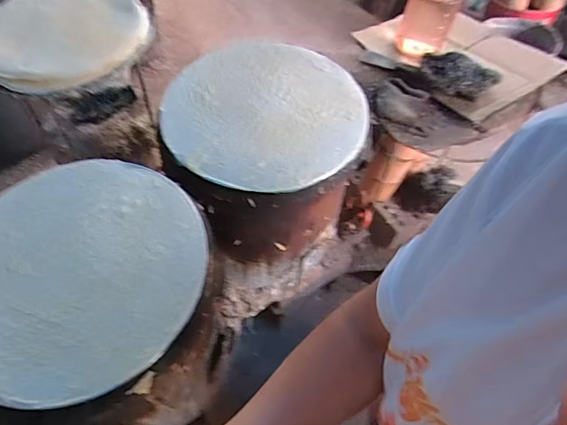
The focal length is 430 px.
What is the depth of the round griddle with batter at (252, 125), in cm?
79.3
